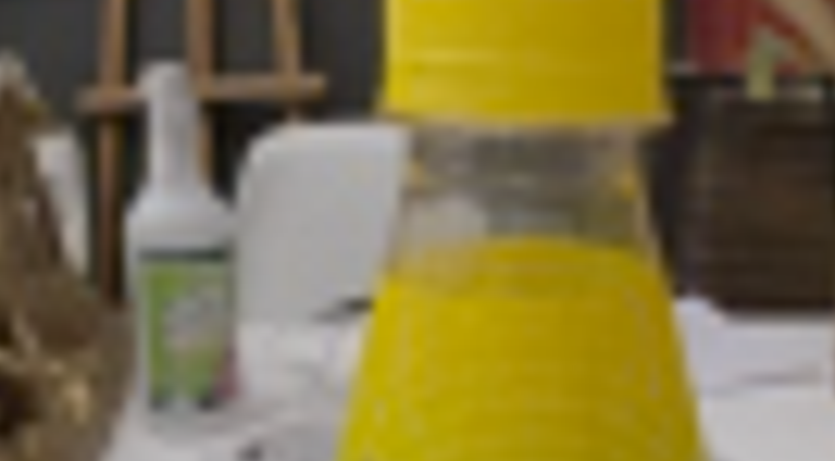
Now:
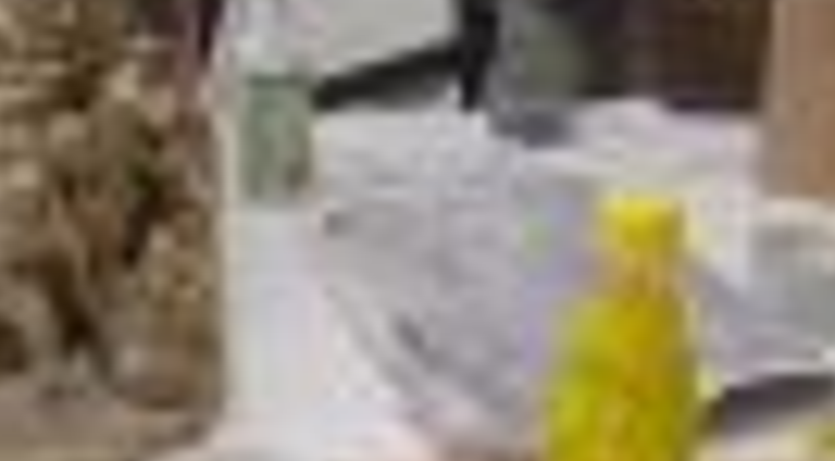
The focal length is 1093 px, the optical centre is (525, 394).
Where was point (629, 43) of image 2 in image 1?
[682, 270]
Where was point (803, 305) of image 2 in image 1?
out of view
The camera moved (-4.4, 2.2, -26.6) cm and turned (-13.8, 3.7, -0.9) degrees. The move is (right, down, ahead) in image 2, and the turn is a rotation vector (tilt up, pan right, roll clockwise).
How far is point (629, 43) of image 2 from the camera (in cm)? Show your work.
Same point in image 1: (682, 270)
Lens distortion: too large to triangulate
Estimated depth ≈ 214.6 cm
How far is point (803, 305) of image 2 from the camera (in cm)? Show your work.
Same point in image 1: out of view, so can't triangulate
Estimated depth ≈ 75.0 cm
